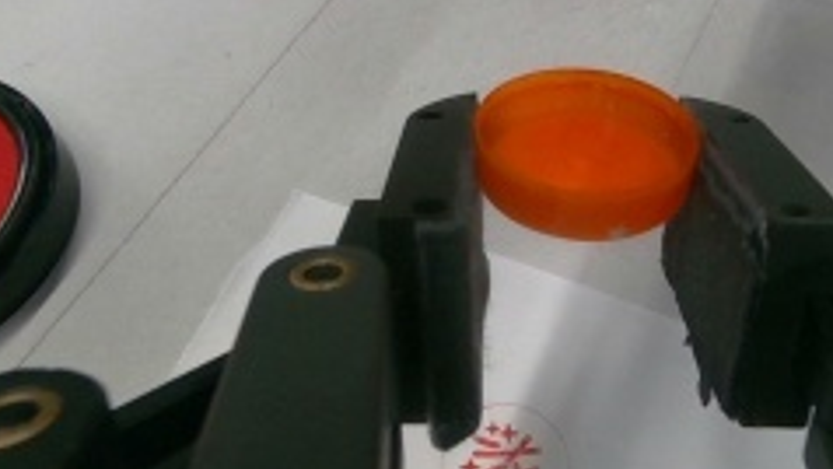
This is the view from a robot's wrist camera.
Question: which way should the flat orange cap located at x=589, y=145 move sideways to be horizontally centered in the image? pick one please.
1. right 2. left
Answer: 2

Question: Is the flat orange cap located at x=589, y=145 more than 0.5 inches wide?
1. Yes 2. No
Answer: 1

